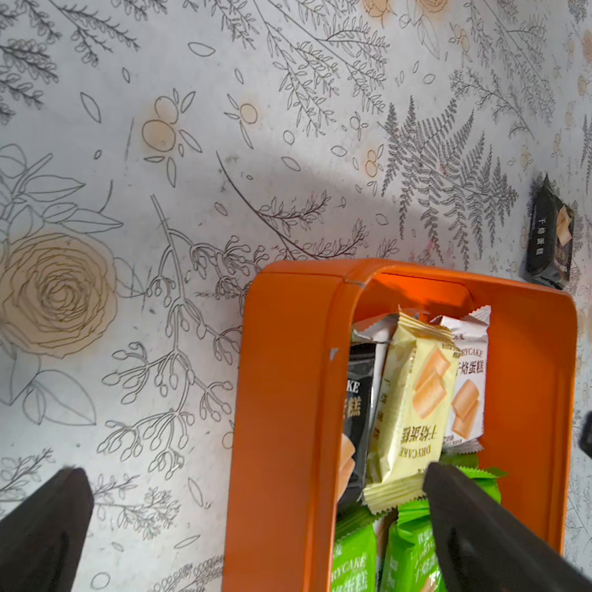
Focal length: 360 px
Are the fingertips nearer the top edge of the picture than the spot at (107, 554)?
Yes.

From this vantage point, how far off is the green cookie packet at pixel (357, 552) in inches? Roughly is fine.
Depth: 6 inches.

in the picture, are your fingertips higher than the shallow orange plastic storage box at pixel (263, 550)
Yes.

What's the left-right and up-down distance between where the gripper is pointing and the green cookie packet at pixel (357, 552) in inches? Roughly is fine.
Shift it 2 inches right and 3 inches down.

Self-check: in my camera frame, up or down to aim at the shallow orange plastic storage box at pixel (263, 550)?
Looks like down.

